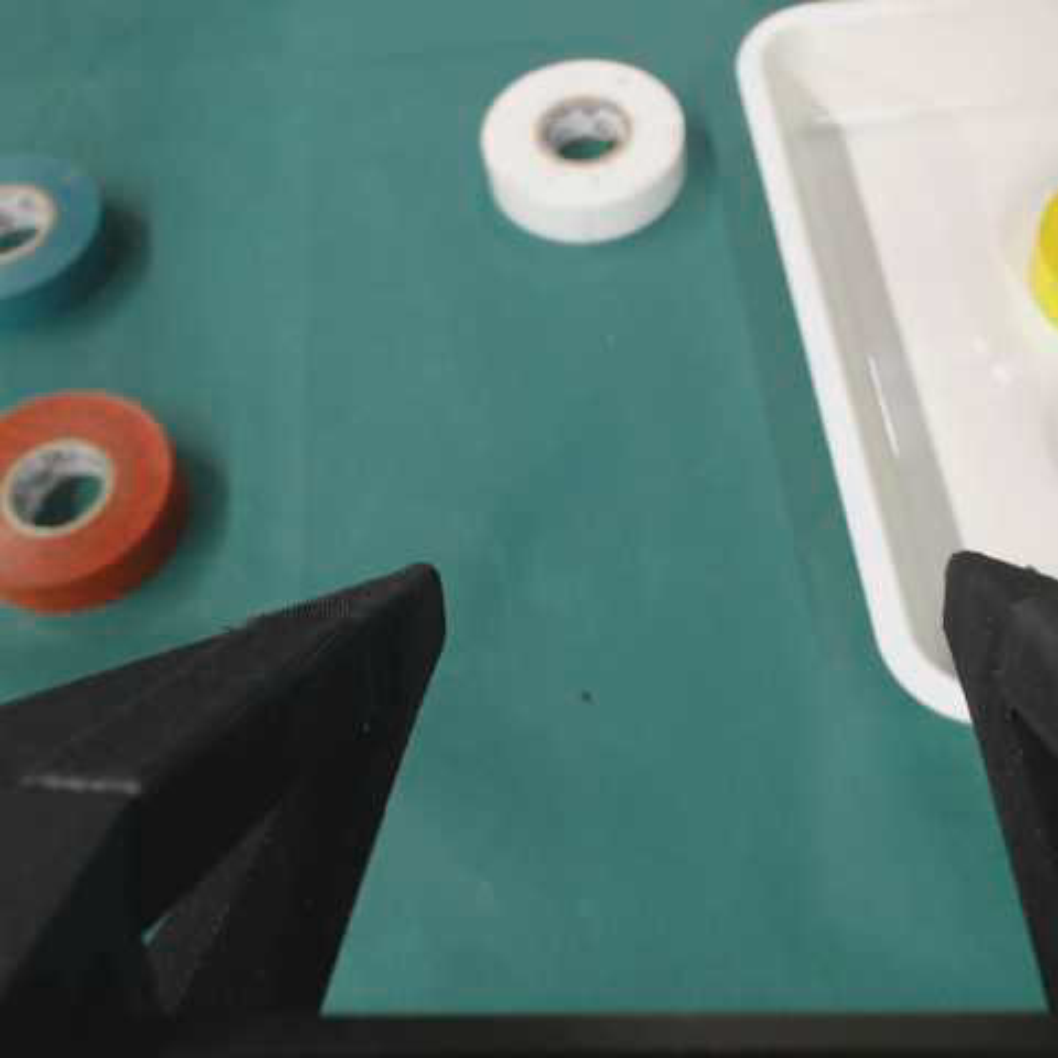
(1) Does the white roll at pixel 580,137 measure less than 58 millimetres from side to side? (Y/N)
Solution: N
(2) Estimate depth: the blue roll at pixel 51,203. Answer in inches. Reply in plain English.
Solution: In this image, the depth of the blue roll at pixel 51,203 is roughly 20.3 inches.
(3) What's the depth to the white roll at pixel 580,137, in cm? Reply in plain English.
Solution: Measured from the camera, the white roll at pixel 580,137 is 54.5 centimetres away.
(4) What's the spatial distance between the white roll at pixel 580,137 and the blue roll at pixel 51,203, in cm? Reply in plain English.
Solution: The Euclidean distance from the white roll at pixel 580,137 to the blue roll at pixel 51,203 measures 19.3 centimetres.
